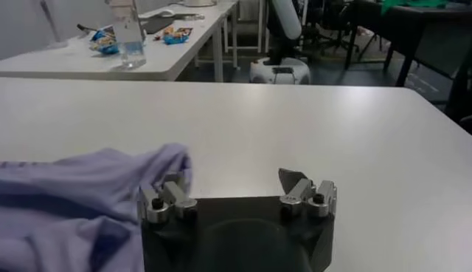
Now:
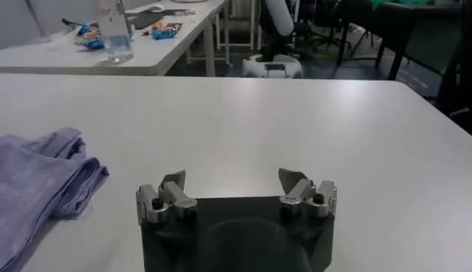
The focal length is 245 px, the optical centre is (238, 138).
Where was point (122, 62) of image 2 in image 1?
[135, 67]
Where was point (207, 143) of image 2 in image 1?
[220, 149]
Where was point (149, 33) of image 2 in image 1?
[160, 38]
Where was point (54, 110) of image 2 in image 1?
[73, 114]
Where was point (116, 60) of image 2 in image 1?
[130, 65]
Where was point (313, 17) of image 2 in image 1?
[321, 20]
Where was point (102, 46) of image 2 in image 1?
[116, 52]
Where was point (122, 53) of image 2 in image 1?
[135, 58]
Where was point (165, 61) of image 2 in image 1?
[176, 66]
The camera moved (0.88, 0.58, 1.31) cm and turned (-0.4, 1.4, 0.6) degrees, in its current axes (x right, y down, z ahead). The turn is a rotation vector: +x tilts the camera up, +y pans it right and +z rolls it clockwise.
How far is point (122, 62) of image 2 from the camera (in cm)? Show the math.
In image 1: (135, 67)
Lens distortion: small
With the camera's turn undone = (135, 67) rotated by (0.4, -1.4, -0.6) degrees = (127, 65)
Disparity in x = 127 - 122 = 5 px, too small to triangulate
Depth ≈ 67.2 cm
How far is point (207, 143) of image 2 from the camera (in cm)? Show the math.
In image 1: (220, 149)
Lens distortion: small
With the camera's turn undone = (220, 149) rotated by (0.4, -1.4, -0.6) degrees = (214, 148)
Disparity in x = 214 - 207 = 7 px, too small to triangulate
Depth ≈ 36.3 cm
